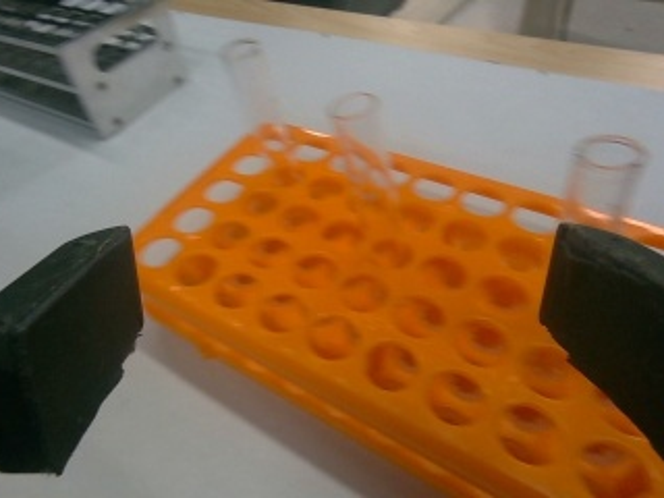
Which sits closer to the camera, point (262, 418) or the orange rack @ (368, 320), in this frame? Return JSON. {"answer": "orange rack @ (368, 320)"}
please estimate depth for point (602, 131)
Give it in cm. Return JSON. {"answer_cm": 30.4}
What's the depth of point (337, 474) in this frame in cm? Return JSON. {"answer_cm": 17.5}
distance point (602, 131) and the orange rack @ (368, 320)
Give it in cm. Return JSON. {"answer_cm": 24.0}
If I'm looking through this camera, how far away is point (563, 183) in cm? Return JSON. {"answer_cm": 27.4}
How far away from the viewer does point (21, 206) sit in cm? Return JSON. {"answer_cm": 29.8}
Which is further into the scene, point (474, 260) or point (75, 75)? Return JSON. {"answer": "point (75, 75)"}
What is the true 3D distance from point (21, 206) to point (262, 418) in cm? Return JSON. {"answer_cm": 23.6}
